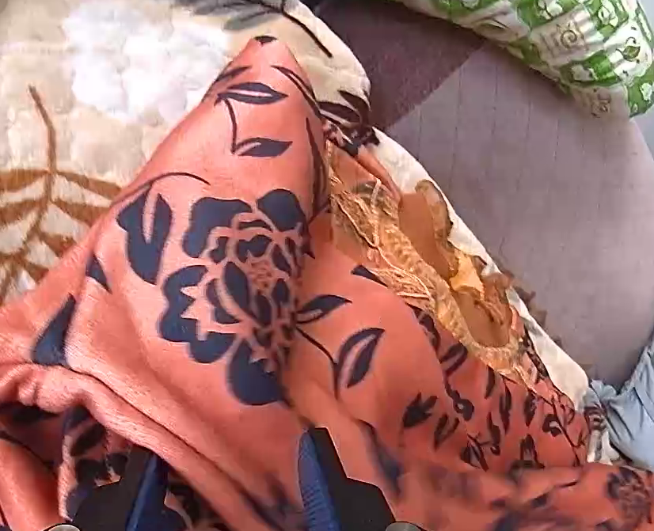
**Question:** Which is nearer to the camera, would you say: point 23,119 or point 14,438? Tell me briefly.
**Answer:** Between point 23,119 and point 14,438, the one closer to the camera is point 14,438.

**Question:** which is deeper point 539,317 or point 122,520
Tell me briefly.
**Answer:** Ranking point 539,317 and point 122,520 by depth, the farther comes out as point 539,317.

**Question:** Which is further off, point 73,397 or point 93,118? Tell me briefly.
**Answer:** Comparing point 93,118 and point 73,397, the more distant object is point 93,118.

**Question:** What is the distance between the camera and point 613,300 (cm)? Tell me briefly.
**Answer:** In camera coordinates, point 613,300 has a depth of 45.6 cm.

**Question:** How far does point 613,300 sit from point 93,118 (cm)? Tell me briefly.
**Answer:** The straight-line distance between point 93,118 and point 613,300 is 49.2 cm.

